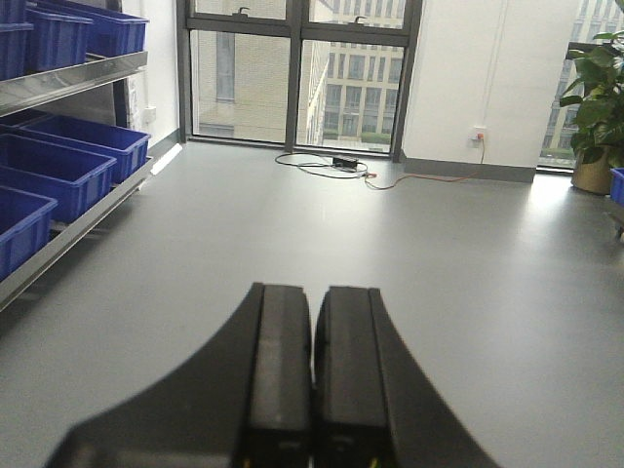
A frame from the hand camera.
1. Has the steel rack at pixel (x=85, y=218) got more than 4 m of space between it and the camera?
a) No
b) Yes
a)
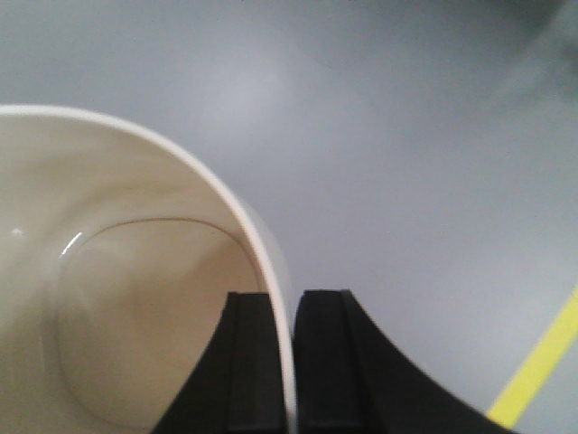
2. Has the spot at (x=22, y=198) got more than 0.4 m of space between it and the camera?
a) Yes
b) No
b)
